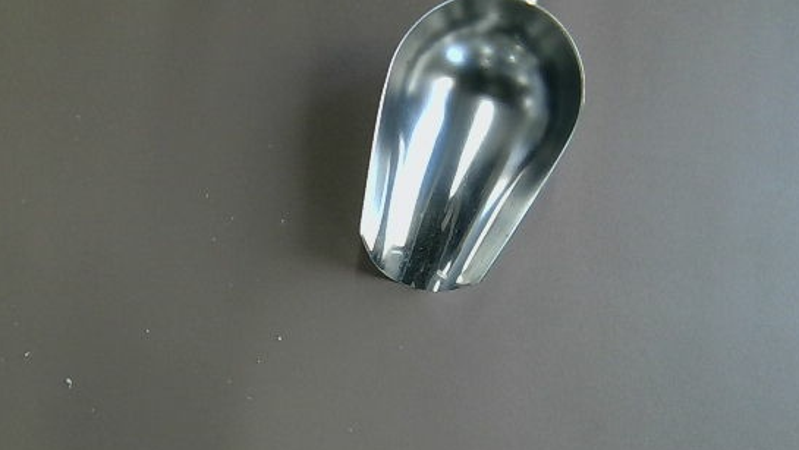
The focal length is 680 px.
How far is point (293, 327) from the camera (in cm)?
36.3
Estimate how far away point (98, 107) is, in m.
0.37
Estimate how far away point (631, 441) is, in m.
0.36
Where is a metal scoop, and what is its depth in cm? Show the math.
Position in the image: (471, 141)
Edge pixels: (379, 99), (563, 149)
Span in the image = √((563 - 379)² + (149 - 99)²) = 191 px
Actual span ≈ 9.6 cm
Depth = focal length · actual span / span in the image = 680 · 9.6 / 191 = 34.2 cm
